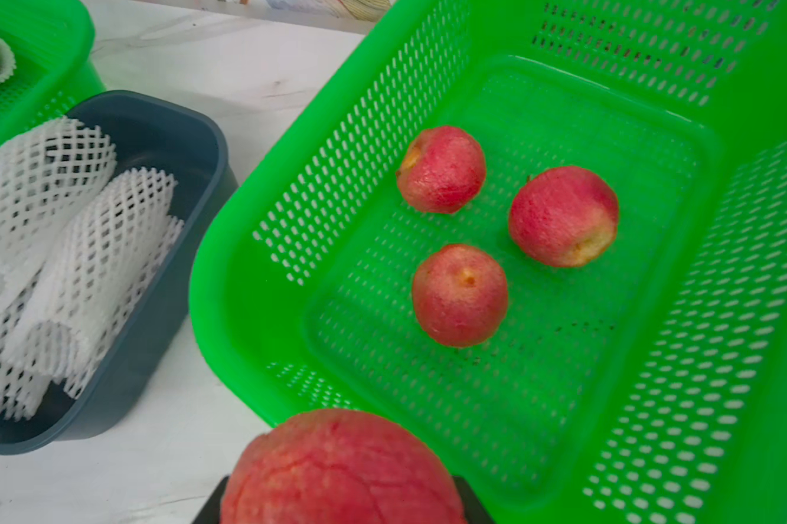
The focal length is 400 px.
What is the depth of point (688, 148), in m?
0.30
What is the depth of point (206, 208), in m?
0.27
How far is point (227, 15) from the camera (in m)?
0.44
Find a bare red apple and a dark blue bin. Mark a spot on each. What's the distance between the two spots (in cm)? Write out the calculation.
Bare red apple: pixel (565, 208), depth ≈ 23.3 cm
Dark blue bin: pixel (163, 137), depth ≈ 35.0 cm
Gap in the image plane ≈ 29.9 cm
Depth gap = 35.0 − 23.3 = 11.7 cm
Straight-line distance = √(gap in the image plane² + depth gap²) = √(29.9² + 11.7²) = 32.1 cm
